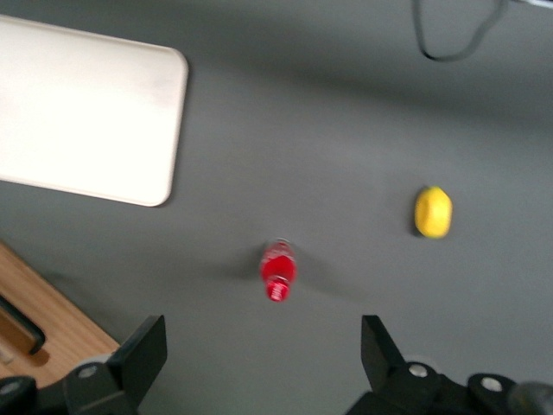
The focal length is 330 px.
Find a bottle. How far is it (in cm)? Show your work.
Position in the image: (277, 270)
Endpoints: (261, 276), (296, 266)
Size in pixels = sqrt((296 - 261)^2 + (276 - 266)^2) = 36 px
True size: about 5.4 cm
Distance from the camera = focal length * true size / size in pixels = 330 * 5.4 / 36 = 49.5 cm
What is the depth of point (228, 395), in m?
0.640
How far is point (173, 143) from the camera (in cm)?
57.6
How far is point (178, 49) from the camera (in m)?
0.555
